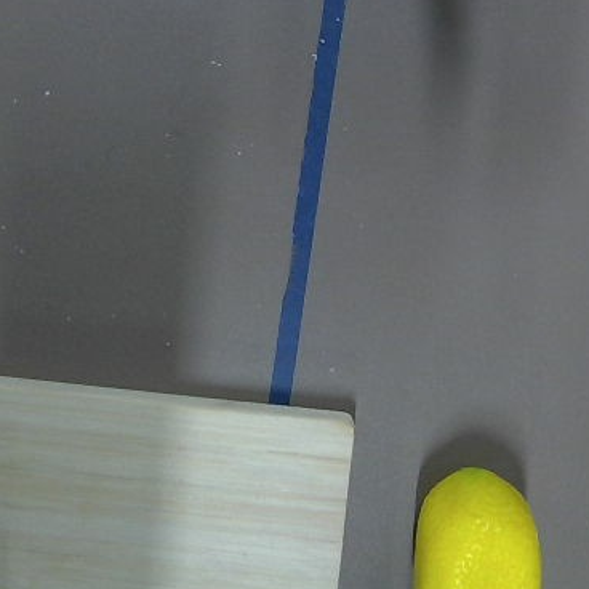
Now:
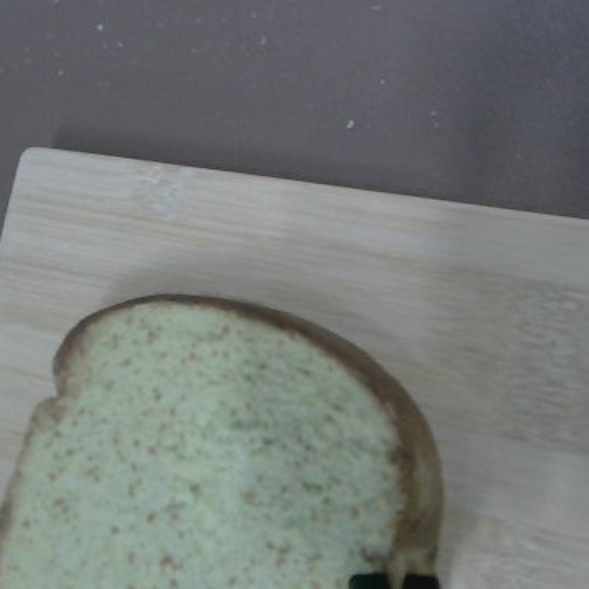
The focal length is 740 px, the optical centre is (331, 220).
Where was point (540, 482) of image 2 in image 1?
out of view
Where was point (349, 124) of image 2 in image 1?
out of view
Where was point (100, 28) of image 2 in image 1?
out of view
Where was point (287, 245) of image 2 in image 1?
out of view
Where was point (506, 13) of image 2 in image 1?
out of view
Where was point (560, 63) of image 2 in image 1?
out of view
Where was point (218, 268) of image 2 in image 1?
out of view
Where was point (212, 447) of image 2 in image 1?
out of view
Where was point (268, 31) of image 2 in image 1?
out of view
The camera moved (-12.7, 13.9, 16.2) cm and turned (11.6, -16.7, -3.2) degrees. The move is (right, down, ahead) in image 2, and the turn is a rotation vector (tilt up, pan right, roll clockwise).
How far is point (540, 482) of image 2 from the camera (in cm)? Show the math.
Same point in image 1: out of view, so can't triangulate
Depth ≈ 17.9 cm
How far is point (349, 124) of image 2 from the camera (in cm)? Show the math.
Same point in image 1: out of view, so can't triangulate
Depth ≈ 21.9 cm
